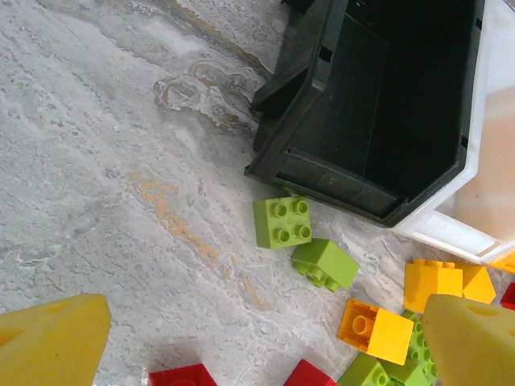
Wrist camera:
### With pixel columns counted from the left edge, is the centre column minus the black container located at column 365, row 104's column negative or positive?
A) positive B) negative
B)

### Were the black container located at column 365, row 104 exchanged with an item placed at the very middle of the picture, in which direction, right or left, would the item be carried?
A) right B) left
A)

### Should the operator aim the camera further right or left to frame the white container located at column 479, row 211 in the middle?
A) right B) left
A)

